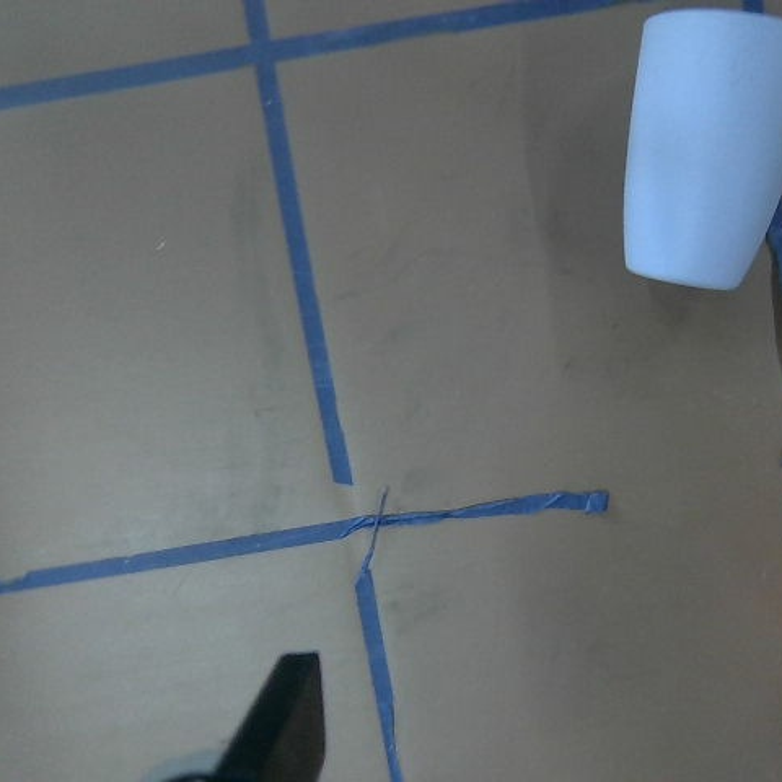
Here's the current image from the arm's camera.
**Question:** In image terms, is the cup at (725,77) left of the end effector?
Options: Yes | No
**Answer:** No

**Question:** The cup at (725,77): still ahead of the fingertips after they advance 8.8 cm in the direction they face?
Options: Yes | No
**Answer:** Yes

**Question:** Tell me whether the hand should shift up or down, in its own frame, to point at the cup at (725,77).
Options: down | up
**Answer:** up

